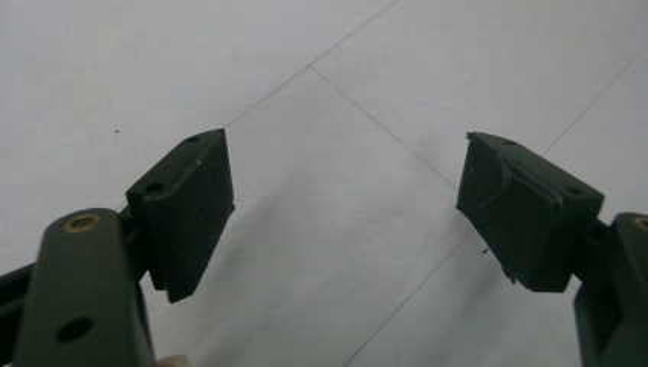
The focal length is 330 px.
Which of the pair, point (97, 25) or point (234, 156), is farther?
point (97, 25)

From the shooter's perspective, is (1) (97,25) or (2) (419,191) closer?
(2) (419,191)

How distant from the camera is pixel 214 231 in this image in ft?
0.305

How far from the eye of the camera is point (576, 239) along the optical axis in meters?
0.071

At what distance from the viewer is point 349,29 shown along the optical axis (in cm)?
15.0

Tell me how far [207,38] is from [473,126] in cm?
12.4

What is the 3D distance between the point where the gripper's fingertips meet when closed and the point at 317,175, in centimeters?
1.7

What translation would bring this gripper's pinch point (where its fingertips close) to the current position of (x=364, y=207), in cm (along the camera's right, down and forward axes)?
(0.9, 1.3, 1.0)

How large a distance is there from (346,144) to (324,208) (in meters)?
0.027

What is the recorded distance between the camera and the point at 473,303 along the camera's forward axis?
10.3 centimetres

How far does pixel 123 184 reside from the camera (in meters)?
0.127

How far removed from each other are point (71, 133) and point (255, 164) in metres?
0.082

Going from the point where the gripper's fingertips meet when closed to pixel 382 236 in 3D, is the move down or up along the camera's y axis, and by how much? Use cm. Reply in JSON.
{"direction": "down", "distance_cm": 2.2}

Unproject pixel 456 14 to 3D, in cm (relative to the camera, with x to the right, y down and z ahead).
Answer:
(6.0, -7.7, 14.9)

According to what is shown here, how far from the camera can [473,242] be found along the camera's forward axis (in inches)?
4.33

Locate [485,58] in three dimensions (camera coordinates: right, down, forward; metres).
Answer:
(0.067, -0.052, 0.138)

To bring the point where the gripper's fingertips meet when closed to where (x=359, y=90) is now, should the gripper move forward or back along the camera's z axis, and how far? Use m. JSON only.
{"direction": "forward", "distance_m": 0.029}

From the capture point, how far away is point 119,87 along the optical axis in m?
0.146

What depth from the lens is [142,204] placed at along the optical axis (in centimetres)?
6.9

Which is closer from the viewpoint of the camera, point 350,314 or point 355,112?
point 350,314

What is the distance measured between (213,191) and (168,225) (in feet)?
0.071

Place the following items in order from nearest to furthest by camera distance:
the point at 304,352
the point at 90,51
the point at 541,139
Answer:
the point at 304,352 → the point at 541,139 → the point at 90,51

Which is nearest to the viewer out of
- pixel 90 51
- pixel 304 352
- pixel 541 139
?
pixel 304 352

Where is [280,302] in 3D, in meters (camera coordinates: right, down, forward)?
(-0.014, 0.038, 0.107)

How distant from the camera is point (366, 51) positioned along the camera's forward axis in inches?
5.70
